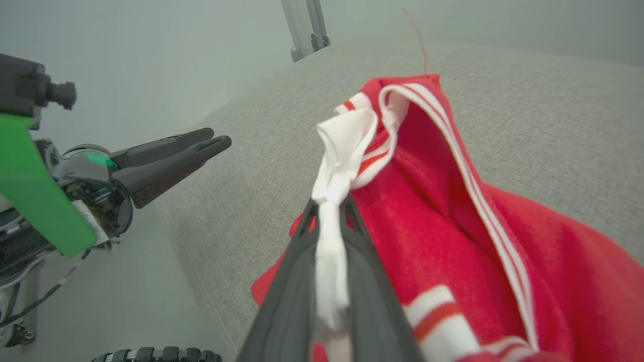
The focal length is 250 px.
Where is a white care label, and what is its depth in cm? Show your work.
Position in the image: (81, 207)
Edge pixels: (79, 200), (102, 242)
Apparent size = √((102 - 79)² + (242 - 200)²) = 48 px
True size ≈ 3.1 cm
Distance from the camera = focal length × true size / apparent size = 250 × 3.1 / 48 = 16.1 cm
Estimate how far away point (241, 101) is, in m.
0.433
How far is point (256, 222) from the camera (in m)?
0.232
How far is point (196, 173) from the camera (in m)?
0.313
